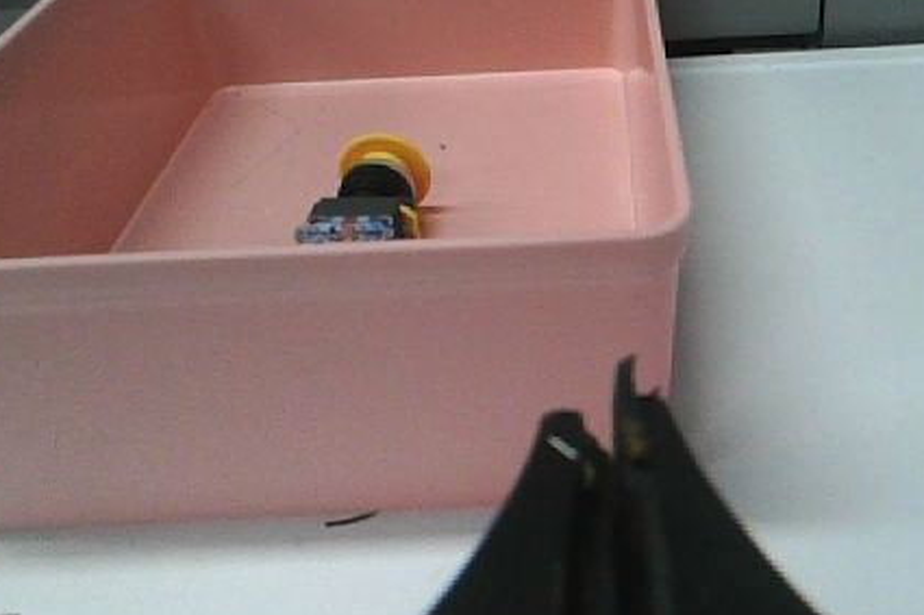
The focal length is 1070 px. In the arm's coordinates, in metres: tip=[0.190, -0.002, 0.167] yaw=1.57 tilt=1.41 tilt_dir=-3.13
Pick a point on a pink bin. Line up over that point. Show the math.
Pink bin: at (294, 355)
Going straight down, the gripper lands: below the picture
Gap right in the picture ≈ -0.088 m
Gap up in the picture ≈ 0.139 m
Picture right, in the arm's axes = (cos(yaw), sin(yaw)) = (cos(1.57), sin(1.57)) = (0.001, 1.000)
Picture up, in the arm's axes = (-sin(yaw), cos(yaw)) = (-1.000, 0.001)
Move = gap right × picture right + gap up × picture up = -0.088 × (0.001, 1.000) + 0.139 × (-1.000, 0.001) = (-0.139, -0.088) m
Goal = tip + move = (0.190, -0.002) + (-0.139, -0.088) = (0.051, -0.090) m
Length of the move = √((-0.139)² + (-0.088)²) = 0.165 m
Lined up before moving (within 0.02 m)? 0.165 ≥ 0.02, so no
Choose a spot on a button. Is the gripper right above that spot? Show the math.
Button: at (368, 196)
Going straight down, the gripper lands: below the picture
Gap right in the picture ≈ -0.098 m
Gap up in the picture ≈ 0.273 m
Picture right, in the arm's axes = (cos(yaw), sin(yaw)) = (cos(1.57), sin(1.57)) = (0.001, 1.000)
Picture up, in the arm's axes = (-sin(yaw), cos(yaw)) = (-1.000, 0.001)
Move = gap right × picture right + gap up × picture up = -0.098 × (0.001, 1.000) + 0.273 × (-1.000, 0.001) = (-0.273, -0.098) m
Goal = tip + move = (0.190, -0.002) + (-0.273, -0.098) = (-0.083, -0.100) m
Length of the move = √((-0.273)² + (-0.098)²) = 0.290 m
Lined up (within 0.02 m)? 0.290 ≥ 0.02, so no
